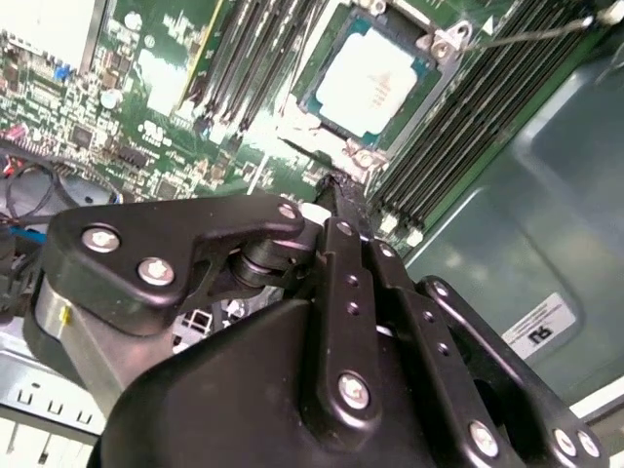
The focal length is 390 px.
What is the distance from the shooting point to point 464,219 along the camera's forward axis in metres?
0.235

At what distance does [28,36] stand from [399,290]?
0.748 feet

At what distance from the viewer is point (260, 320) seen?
0.263ft

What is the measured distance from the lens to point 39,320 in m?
0.078

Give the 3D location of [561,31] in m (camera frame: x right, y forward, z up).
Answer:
(0.126, 0.192, 0.100)

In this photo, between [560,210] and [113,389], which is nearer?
[113,389]

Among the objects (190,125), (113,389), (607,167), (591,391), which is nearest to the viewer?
(113,389)

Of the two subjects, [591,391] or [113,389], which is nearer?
[113,389]

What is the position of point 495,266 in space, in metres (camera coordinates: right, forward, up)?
(0.093, 0.193, -0.018)

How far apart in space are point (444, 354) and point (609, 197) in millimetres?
120

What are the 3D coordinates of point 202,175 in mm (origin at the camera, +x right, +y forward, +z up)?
(-69, 247, 36)

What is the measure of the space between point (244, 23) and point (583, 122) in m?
0.176

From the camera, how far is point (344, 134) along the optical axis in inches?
8.83

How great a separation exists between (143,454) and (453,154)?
222 mm

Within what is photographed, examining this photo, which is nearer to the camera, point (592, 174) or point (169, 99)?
point (592, 174)

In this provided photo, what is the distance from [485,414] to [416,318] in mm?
26

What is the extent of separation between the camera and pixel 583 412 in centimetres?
11.9

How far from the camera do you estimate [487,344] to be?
10.6 centimetres

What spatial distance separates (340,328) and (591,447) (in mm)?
64

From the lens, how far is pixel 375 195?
24.6 cm

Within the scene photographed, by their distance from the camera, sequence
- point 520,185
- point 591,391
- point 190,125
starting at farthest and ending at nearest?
point 190,125 → point 520,185 → point 591,391

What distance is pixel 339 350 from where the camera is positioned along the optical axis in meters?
0.071

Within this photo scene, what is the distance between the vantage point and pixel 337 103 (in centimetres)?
21.1
